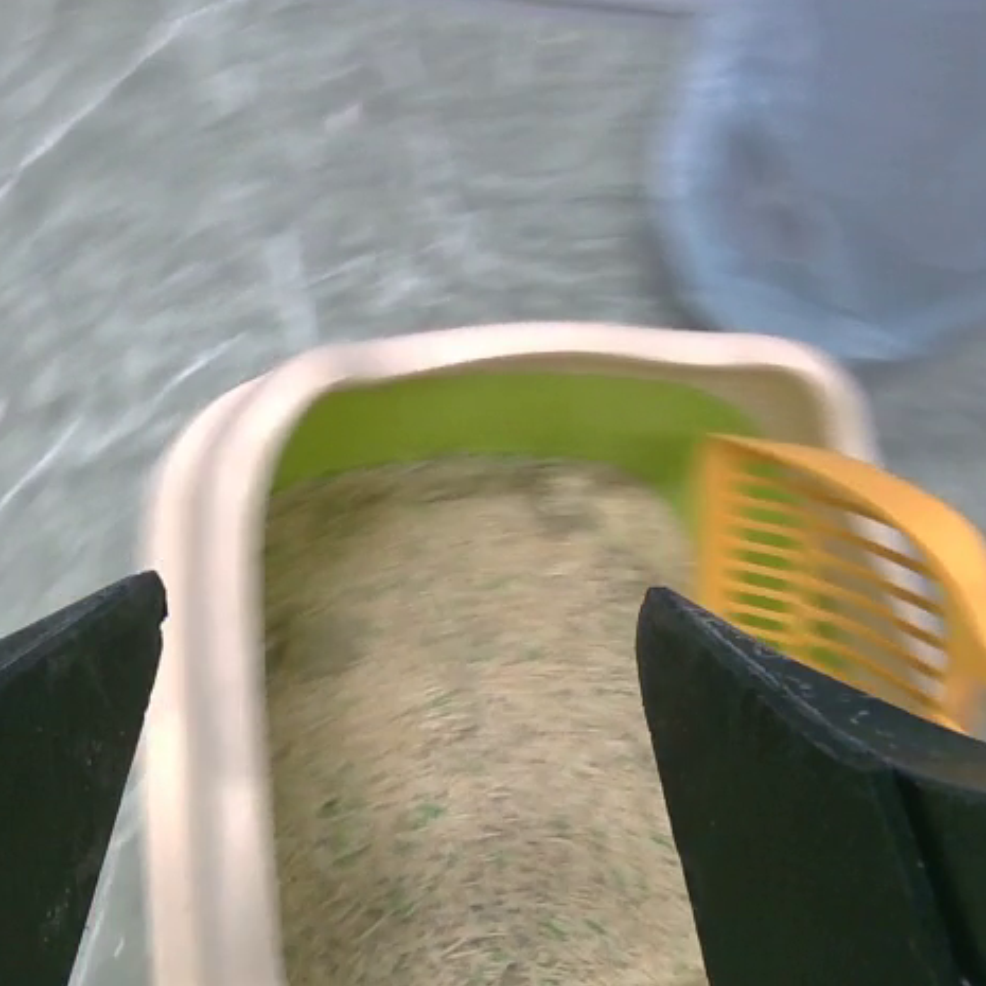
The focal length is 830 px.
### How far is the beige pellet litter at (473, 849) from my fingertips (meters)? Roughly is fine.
~0.24 meters.

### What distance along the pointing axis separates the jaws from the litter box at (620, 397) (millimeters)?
~190 millimeters.

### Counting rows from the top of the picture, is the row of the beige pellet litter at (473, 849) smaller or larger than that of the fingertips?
Larger.

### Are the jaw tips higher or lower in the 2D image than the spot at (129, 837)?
Higher.

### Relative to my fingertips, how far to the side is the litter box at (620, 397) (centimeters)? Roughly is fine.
Right: 9 centimeters.

